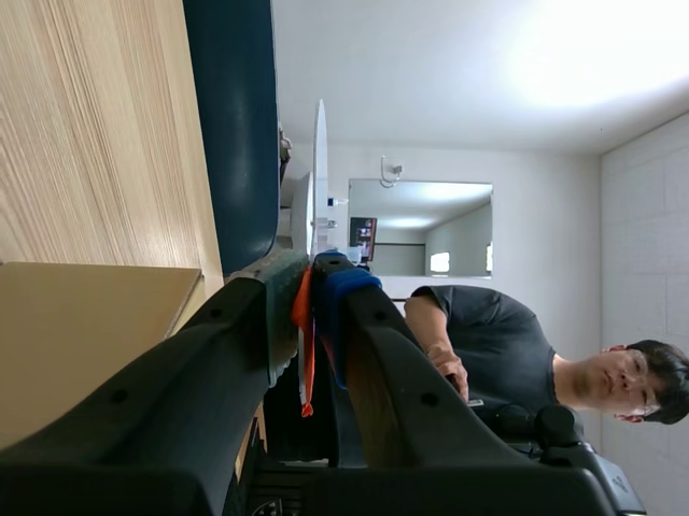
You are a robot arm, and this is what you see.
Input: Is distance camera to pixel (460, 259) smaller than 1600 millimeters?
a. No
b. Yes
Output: a
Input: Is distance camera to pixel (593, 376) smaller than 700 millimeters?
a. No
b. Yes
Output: a
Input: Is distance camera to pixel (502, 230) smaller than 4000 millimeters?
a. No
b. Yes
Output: b
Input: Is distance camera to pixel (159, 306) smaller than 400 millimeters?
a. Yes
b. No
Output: a
